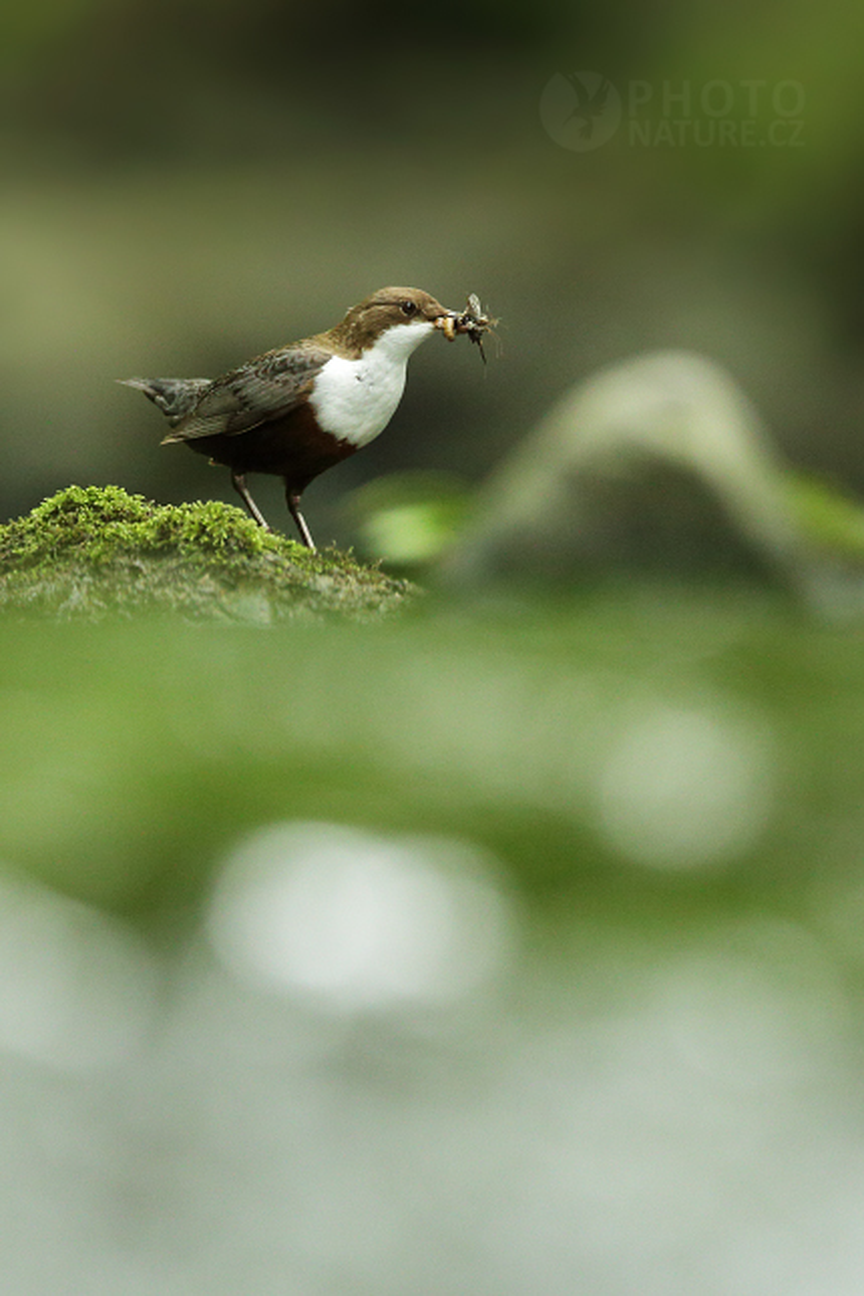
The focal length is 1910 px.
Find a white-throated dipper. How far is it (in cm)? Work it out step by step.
Location: (308, 392)
Opposite edges: (163, 441), (477, 312)
Span in pixels = sqrt((477 - 163)^2 + (441 - 312)^2) = 339 px
Physical span: about 17.6 cm
Distance from the camera = focal length * physical span / span in pixels = 1910 * 17.6 / 339 = 99.2 cm
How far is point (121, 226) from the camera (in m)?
1.189
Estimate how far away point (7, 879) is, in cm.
59.5
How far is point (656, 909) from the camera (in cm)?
59.2
